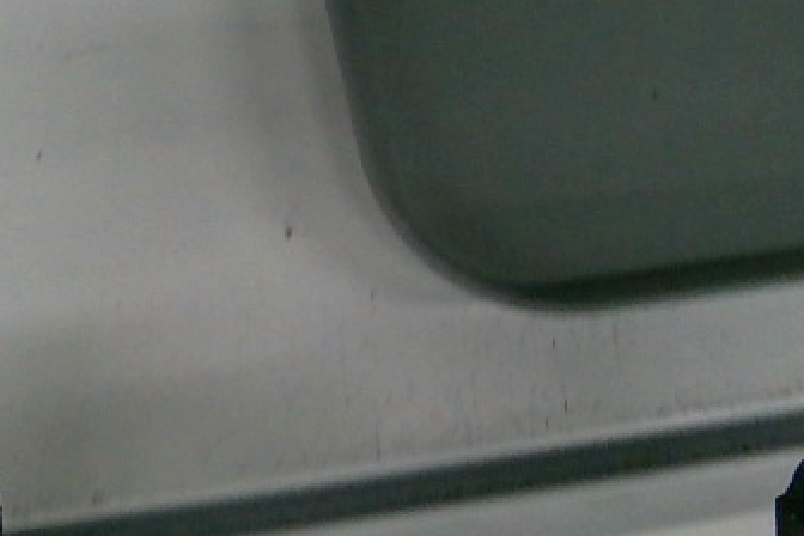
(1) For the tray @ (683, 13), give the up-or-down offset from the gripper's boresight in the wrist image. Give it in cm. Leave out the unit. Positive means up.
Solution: 2.2
